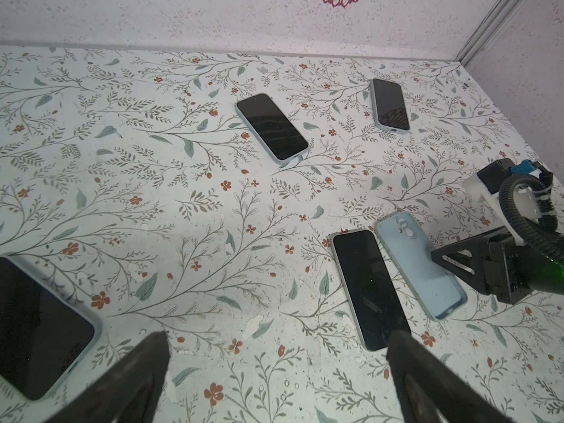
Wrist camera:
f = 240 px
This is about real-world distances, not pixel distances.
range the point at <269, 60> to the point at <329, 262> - 44.5 centimeters
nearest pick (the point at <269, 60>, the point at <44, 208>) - The point at <44, 208>
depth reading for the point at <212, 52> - 52.8 centimeters
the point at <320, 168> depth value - 42.4 centimeters
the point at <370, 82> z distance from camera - 57.2 centimeters
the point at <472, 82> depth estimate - 66.2 centimeters
